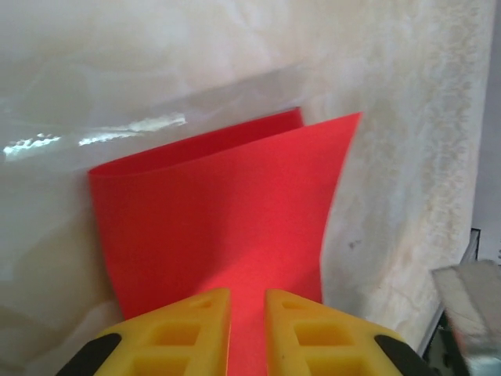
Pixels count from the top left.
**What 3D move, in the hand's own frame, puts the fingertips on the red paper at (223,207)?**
0.008 m left / 0.021 m up / 0.023 m forward

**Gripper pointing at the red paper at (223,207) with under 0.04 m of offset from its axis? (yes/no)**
yes

